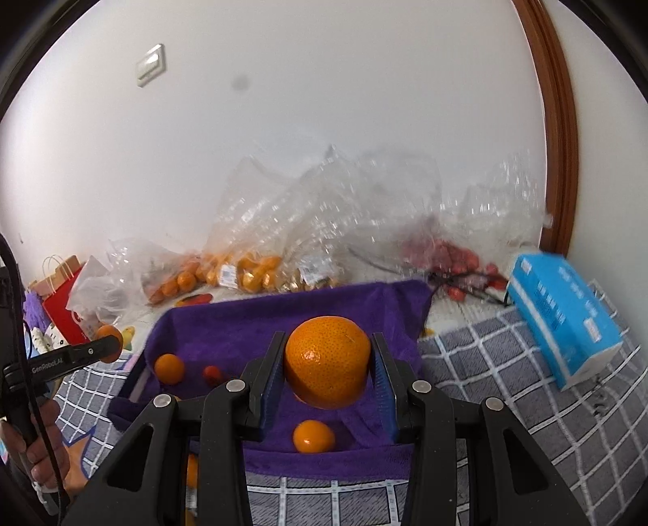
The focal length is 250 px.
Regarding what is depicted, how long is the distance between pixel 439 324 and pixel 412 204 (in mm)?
141

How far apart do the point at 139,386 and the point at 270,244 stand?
30.0cm

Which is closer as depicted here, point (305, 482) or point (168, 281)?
point (305, 482)

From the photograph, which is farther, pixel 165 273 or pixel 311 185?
pixel 165 273

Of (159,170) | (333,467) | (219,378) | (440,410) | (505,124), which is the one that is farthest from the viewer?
(159,170)

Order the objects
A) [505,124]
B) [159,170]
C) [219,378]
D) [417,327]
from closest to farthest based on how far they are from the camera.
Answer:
[219,378] < [417,327] < [505,124] < [159,170]

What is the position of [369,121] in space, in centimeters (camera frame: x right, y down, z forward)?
(6.6, -25.4, 35.0)

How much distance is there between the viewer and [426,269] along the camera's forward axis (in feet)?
1.027

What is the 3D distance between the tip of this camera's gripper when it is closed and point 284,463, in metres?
0.104

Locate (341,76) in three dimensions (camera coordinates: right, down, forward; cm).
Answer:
(2.1, -32.6, 31.1)

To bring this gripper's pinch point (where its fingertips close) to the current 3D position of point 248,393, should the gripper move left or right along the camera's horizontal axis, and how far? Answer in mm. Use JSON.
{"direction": "left", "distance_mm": 28}

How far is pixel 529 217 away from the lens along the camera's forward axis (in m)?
0.287

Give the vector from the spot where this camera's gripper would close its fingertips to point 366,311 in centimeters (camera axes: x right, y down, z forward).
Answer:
(4.3, 0.6, 15.9)

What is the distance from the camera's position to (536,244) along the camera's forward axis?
15.40 inches

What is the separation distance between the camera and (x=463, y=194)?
1.241 ft

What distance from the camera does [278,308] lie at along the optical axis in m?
0.319

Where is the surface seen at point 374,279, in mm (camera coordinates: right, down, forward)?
(63, 6, 341)

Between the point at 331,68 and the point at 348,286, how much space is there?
0.354 metres

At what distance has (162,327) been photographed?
30.2cm

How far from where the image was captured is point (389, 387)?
0.257ft

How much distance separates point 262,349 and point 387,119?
1.287ft

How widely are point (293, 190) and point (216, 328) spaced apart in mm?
244

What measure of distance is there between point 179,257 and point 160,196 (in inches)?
6.55

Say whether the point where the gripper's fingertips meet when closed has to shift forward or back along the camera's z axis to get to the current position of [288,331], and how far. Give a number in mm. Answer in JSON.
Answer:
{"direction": "forward", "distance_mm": 174}

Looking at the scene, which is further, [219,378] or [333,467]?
[219,378]

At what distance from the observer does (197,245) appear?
0.500 metres

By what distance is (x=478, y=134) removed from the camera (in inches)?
12.92
